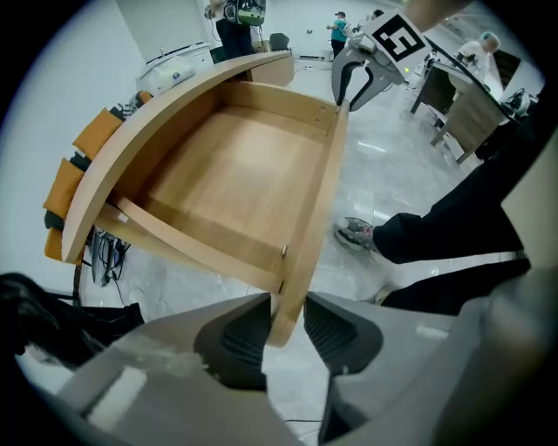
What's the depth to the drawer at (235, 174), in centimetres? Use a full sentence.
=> In camera coordinates, the drawer at (235, 174) has a depth of 18.8 centimetres.
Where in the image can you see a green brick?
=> I don't see the green brick anywhere in the frame.
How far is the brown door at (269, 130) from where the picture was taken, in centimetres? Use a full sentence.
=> I can't see the brown door here.
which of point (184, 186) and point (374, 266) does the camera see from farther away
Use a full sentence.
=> Checking point (184, 186) against point (374, 266), the farther from the camera turns out to be point (374, 266).
